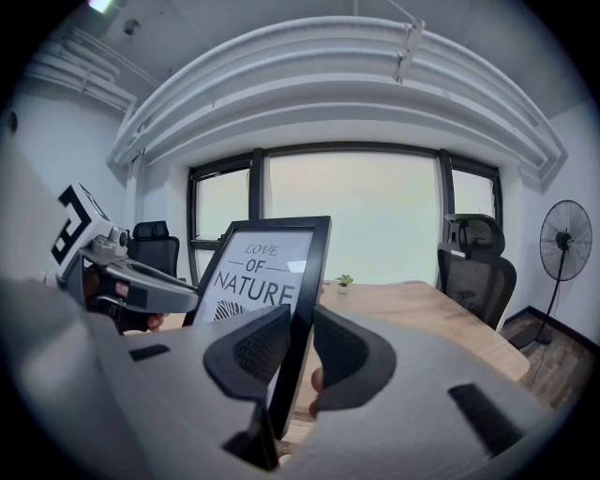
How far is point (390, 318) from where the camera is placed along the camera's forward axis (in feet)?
1.489

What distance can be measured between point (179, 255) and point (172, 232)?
0.892 ft

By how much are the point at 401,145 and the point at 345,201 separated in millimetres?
703

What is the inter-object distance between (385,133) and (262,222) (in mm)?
1201

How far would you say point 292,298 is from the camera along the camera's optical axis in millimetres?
119

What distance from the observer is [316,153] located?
113.0cm

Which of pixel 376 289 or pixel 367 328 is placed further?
pixel 376 289

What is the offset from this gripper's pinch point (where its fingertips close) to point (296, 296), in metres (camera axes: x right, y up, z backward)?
(0.002, 0.000, -0.012)

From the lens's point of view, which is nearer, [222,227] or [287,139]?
[287,139]

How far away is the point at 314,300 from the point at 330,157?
4.159 ft

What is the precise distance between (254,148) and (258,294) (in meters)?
1.380

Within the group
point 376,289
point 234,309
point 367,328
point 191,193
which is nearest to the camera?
point 367,328

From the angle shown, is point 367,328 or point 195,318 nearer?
point 367,328

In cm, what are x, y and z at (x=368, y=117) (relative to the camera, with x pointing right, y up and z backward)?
(43.5, 78.2, -70.8)

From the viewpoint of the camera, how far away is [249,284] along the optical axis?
0.445ft

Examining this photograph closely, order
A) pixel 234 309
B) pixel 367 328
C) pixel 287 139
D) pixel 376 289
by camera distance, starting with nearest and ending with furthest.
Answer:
1. pixel 367 328
2. pixel 234 309
3. pixel 376 289
4. pixel 287 139

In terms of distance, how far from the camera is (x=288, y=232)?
0.152m

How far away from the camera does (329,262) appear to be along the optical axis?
3.898ft

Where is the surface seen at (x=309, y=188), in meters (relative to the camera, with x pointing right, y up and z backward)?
(0.065, 0.414, -1.170)

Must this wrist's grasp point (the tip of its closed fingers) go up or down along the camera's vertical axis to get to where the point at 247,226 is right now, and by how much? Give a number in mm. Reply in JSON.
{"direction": "up", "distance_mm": 67}

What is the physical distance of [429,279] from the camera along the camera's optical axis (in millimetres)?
1004

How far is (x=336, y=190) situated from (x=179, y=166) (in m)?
1.694

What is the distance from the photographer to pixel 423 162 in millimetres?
938

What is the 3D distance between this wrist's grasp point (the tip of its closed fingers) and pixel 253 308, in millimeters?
46

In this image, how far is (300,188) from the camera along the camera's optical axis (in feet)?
3.895

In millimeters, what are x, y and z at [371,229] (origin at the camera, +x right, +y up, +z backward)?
(572, 66, -1094)

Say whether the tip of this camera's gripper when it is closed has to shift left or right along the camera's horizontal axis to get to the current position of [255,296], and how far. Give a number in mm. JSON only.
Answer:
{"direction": "left", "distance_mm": 39}
